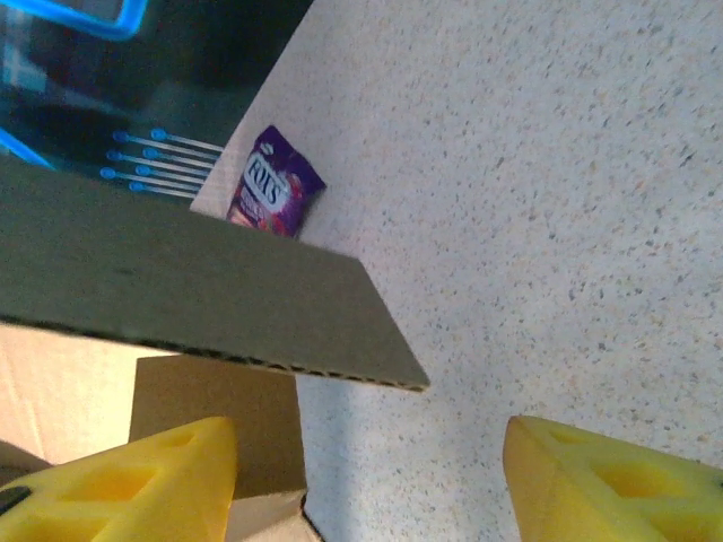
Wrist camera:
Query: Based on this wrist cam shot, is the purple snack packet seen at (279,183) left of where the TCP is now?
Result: yep
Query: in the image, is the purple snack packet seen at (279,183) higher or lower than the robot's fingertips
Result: higher
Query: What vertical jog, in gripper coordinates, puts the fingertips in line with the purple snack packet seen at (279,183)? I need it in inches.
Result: 1.6 inches down
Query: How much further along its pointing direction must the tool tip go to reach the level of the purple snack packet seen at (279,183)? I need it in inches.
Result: about 14.4 inches
